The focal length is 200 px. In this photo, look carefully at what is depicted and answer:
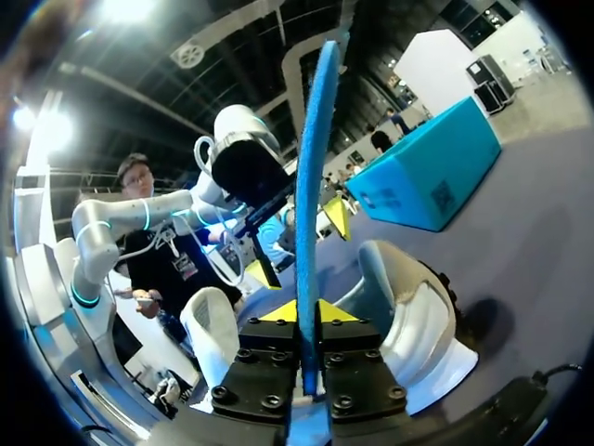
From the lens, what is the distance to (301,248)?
8.1cm

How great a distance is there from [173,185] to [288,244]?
571.0 centimetres

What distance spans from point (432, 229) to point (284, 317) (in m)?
0.293

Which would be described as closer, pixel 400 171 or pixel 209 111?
pixel 400 171

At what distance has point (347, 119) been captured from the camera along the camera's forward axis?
22.154ft

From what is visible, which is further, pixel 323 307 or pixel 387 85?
pixel 387 85

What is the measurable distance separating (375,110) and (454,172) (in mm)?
7744

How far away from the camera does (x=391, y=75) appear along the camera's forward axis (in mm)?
4797

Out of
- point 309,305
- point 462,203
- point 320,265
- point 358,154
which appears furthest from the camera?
point 358,154

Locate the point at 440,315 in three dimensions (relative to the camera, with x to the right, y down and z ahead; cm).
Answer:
(7.0, 4.7, 8.1)

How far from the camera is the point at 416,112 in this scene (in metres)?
5.169

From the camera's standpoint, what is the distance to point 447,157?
0.251 m

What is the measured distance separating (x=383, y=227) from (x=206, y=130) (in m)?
6.475

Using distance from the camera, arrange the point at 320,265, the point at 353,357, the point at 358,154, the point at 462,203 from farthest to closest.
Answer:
the point at 358,154 > the point at 320,265 > the point at 462,203 > the point at 353,357

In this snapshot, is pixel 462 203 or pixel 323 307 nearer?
pixel 323 307

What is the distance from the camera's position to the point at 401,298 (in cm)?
8.3

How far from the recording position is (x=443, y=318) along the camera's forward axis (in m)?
0.082

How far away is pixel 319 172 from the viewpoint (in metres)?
0.074

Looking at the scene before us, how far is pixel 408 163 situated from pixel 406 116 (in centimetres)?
738.6

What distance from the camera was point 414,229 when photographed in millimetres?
341

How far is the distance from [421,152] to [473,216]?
12.7 centimetres

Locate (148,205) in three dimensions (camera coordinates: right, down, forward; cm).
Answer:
(-53.9, -7.6, 48.7)

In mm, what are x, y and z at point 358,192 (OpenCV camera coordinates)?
(137, -101, 536)
